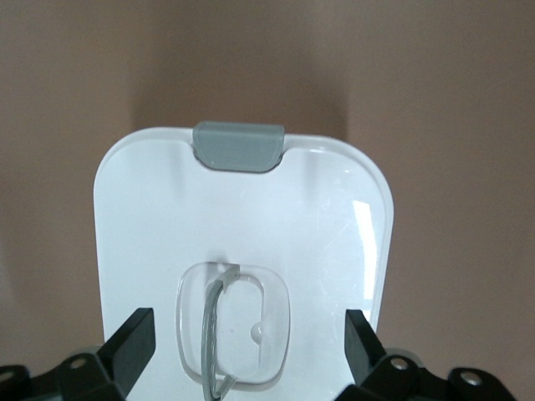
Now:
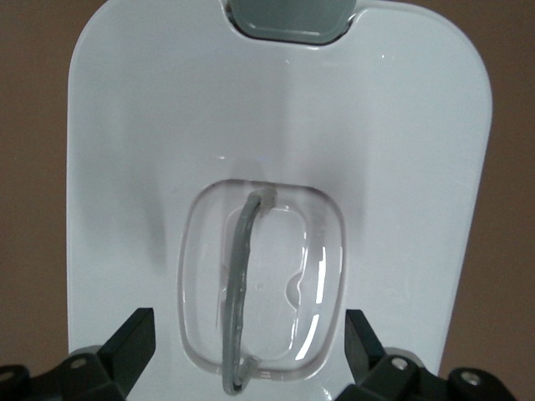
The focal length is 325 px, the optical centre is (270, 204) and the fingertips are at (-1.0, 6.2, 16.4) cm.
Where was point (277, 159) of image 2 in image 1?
[236, 249]
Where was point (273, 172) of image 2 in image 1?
[235, 257]
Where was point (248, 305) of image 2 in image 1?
[225, 342]
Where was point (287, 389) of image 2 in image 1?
[256, 397]
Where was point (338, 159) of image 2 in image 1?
[279, 248]
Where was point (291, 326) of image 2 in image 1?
[256, 356]
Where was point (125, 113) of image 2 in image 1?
[132, 219]
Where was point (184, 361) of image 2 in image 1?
[183, 376]
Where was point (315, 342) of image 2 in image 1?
[274, 366]
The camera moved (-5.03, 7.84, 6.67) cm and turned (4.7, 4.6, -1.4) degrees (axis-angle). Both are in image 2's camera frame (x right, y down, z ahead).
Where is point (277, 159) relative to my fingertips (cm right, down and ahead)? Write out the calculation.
In image 1: (236, 249)
Lens distortion: small
Corrected for the turn = (236, 249) rotated by (-4.7, -4.6, 1.4) degrees = (207, 276)
Parallax in y = 276 - 159 = 117 px
Pixels from centre = 276 - 204 = 72 px
Depth = (focal length * move down - pixels from centre * move ahead) / parallax = (325 * 7.84 - 72 * 6.67) / 117 = (2548 - 480.24) / 117 = 2067.76 / 117 = 17.7 cm
Right of the camera = (x - centre x) * depth / focal length = (277 - 270) * 17.7 / 325 = 0.4 cm
Down from the camera = (y - centre y) * depth / focal length = (159 - 204) * 17.7 / 325 = -2.5 cm
Offset = (right, down, depth) - fingertips = (0.4, -2.5, 17.7) - (-1.0, 6.2, 16.4) = (1.4, -8.7, 1.3) cm
Between the fingers? no
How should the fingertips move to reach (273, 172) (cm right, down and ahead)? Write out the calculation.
In image 1: (235, 257)
Lens distortion: small
Corrected for the turn = (235, 257) rotated by (-4.7, -4.6, 1.4) degrees = (206, 284)
Parallax in y = 284 - 172 = 112 px
Pixels from centre = 284 - 204 = 80 px
Depth = (focal length * move down - pixels from centre * move ahead) / parallax = (325 * 7.84 - 80 * 6.67) / 112 = (2548 - 533.6) / 112 = 2014.4 / 112 = 18.0 cm
Right of the camera = (x - centre x) * depth / focal length = (273 - 270) * 18.0 / 325 = 0.2 cm
Down from the camera = (y - centre y) * depth / focal length = (172 - 204) * 18.0 / 325 = -1.8 cm
Offset = (right, down, depth) - fingertips = (0.2, -1.8, 18.0) - (-1.0, 6.2, 16.4) = (1.2, -8.0, 1.6) cm
Between the fingers? no
